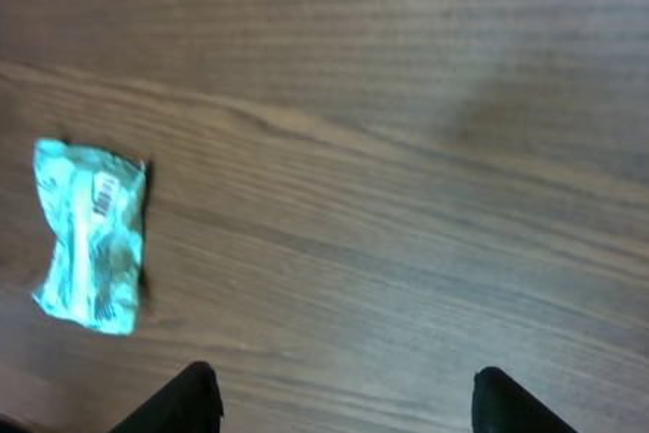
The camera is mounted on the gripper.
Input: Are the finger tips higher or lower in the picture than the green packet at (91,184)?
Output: The finger tips are lower in the picture.
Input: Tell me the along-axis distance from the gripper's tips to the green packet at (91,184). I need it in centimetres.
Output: 20.0 centimetres ahead.
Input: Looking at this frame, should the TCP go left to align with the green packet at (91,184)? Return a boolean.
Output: True
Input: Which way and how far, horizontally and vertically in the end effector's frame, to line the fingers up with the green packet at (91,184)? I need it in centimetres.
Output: It's 16.5 centimetres left and 3.3 centimetres down in the gripper's frame.
